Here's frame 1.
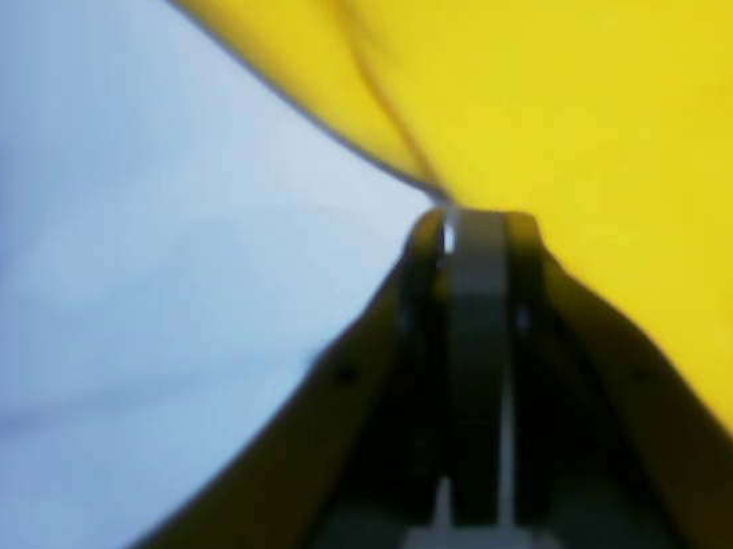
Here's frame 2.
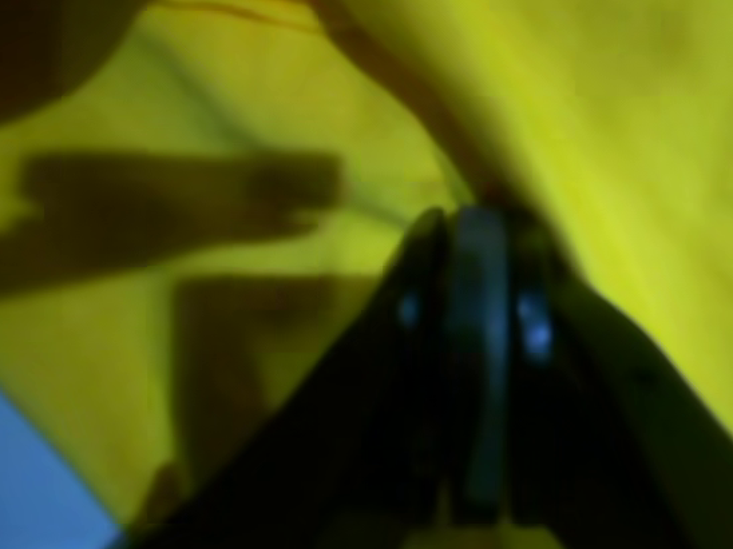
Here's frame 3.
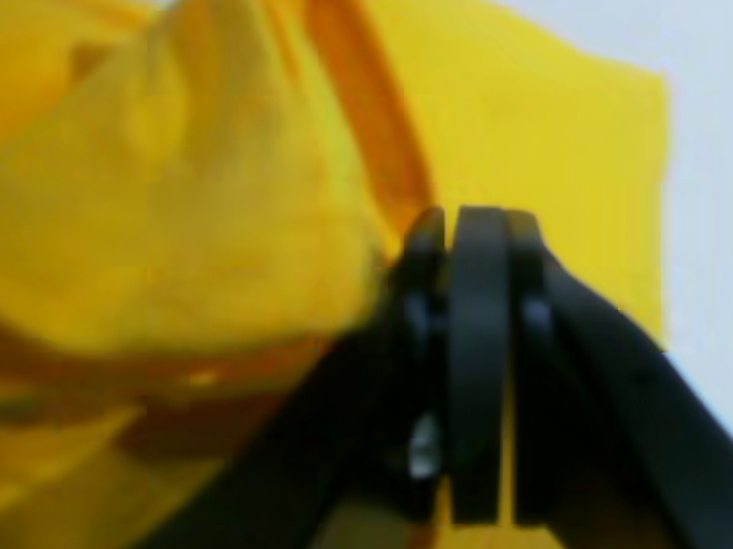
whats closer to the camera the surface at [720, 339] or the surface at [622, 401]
the surface at [622, 401]
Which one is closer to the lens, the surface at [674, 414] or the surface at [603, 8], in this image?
the surface at [674, 414]
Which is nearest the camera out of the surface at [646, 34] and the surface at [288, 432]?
the surface at [288, 432]
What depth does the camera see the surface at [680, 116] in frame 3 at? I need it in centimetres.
roughly 23 cm
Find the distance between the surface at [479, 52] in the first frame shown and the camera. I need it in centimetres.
roughly 17 cm
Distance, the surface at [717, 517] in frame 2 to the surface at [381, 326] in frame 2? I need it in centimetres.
roughly 4 cm
